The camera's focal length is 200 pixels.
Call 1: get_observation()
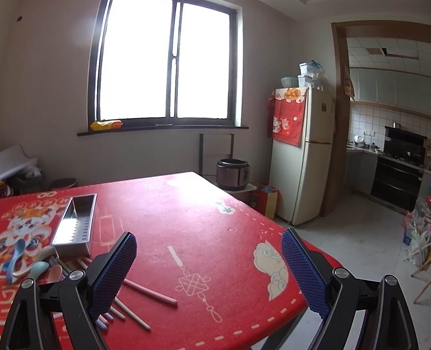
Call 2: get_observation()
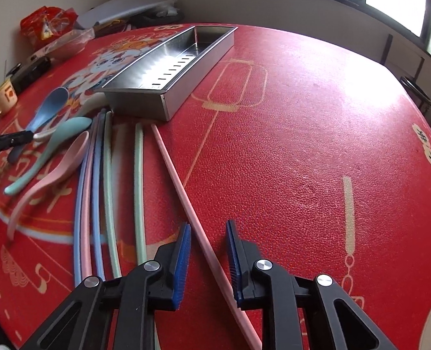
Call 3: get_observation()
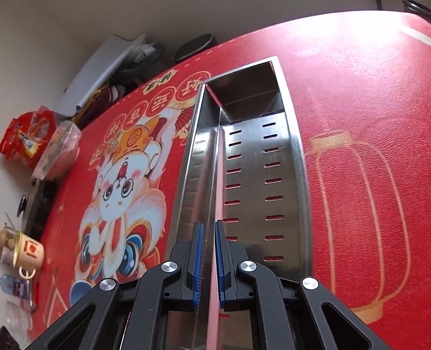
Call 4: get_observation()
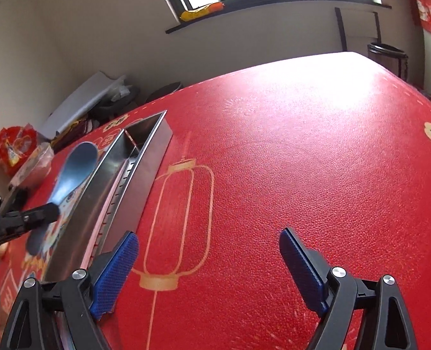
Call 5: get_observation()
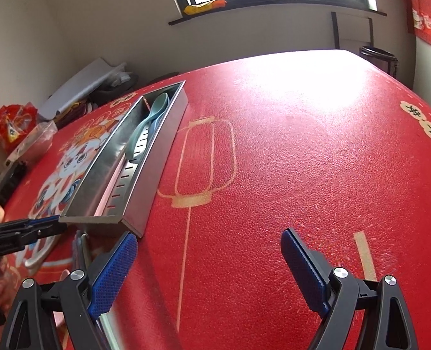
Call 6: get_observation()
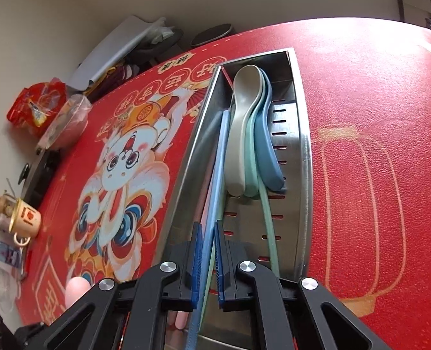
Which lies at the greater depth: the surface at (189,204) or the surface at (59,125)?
the surface at (59,125)
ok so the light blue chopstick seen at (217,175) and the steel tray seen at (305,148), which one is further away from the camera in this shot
the light blue chopstick
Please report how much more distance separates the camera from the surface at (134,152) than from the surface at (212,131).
8.8 centimeters
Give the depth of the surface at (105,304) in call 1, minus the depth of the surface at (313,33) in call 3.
-17.8 centimeters
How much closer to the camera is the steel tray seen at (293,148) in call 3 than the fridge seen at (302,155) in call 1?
158.3 centimeters
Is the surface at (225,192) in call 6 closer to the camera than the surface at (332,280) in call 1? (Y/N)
N
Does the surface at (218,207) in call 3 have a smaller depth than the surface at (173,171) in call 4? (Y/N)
Y
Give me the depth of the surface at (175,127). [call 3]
27.2 centimeters
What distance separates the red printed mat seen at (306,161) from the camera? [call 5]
17.6 centimeters
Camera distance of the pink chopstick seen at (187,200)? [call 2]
13.8 centimeters
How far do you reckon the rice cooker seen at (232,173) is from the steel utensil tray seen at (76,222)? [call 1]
122.0 centimeters
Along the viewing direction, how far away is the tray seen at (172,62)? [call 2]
28.6 centimeters
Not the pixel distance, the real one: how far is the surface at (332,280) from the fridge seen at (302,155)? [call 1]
181.7 centimeters
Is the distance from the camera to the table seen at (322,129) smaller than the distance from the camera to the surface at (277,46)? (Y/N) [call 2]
Y
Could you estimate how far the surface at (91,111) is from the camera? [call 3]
67.2 centimeters
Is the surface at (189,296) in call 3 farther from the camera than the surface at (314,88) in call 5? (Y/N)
N
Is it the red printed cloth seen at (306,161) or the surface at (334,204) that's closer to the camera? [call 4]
the surface at (334,204)
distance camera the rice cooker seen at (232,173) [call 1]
153.9 centimeters
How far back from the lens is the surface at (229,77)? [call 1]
190.7 centimeters
